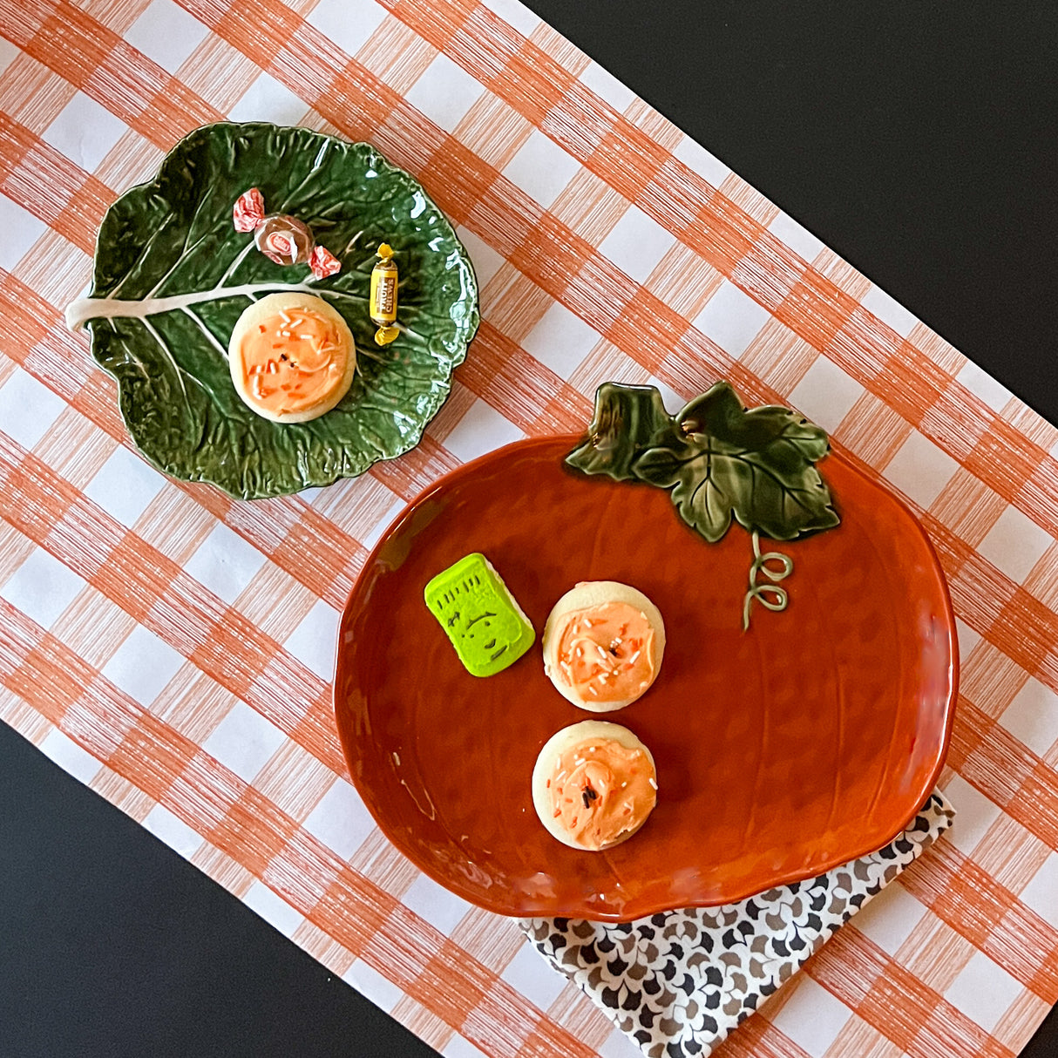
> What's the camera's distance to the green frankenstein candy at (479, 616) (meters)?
0.749 m from the camera.
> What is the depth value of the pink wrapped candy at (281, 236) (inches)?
Approximately 29.8 in.
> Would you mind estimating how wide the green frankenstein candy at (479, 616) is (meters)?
Somewhere near 0.039 m.
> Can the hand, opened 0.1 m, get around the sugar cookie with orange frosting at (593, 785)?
yep
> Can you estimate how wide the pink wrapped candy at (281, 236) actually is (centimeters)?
2.6 cm wide.
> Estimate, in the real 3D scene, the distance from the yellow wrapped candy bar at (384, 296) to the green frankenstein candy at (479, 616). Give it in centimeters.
About 17.4 cm apart.
